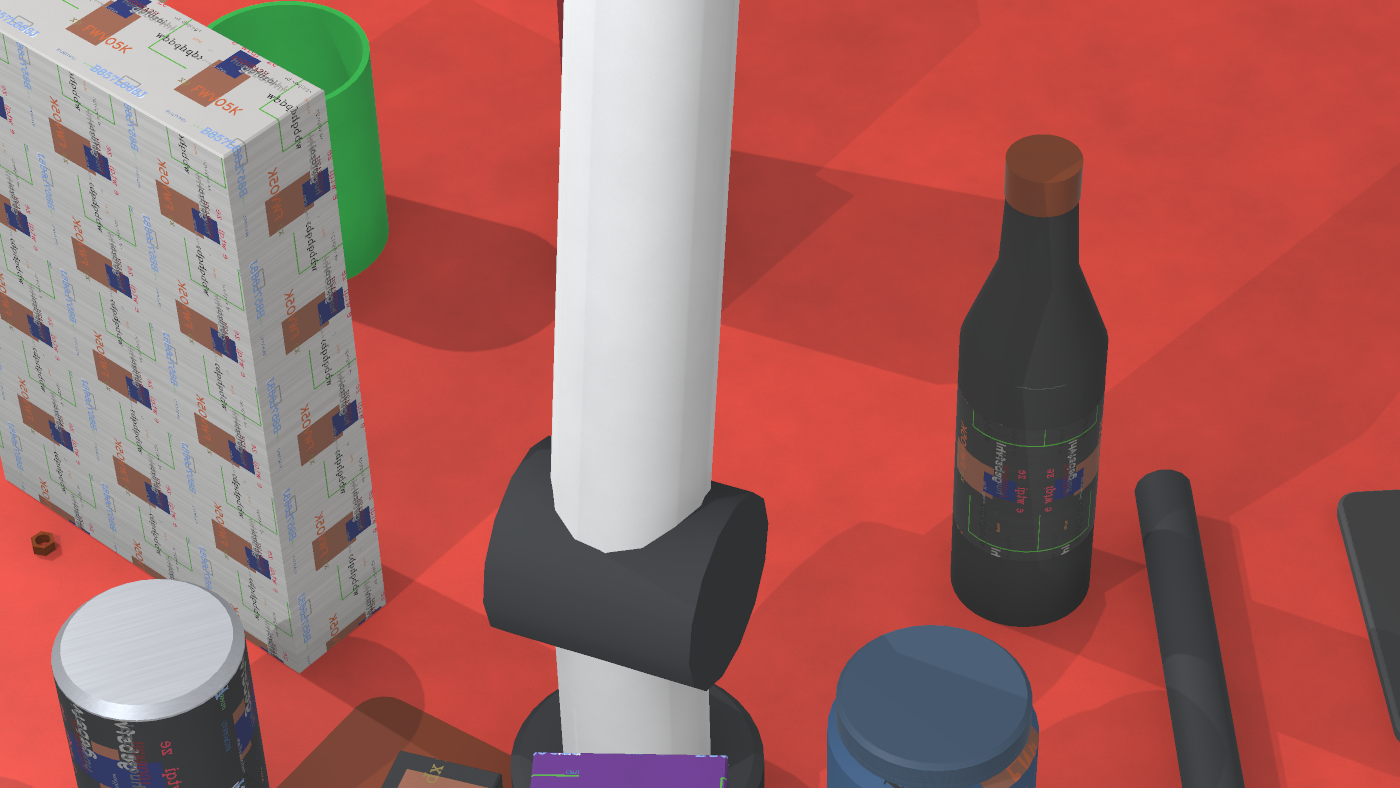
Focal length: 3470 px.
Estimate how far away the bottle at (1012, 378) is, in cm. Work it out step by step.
Physical size ≈ 5.9 cm
Endpoints: (958, 375), (1104, 385)
Size in the image = √((1104 − 958)² + (385 − 375)²) = 146 px
Depth = focal length × physical size ÷ size in the image = 3470 × 5.9 ÷ 146 = 140.2 cm
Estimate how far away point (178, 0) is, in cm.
181.8
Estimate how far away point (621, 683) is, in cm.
131.1
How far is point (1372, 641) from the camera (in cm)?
145.8
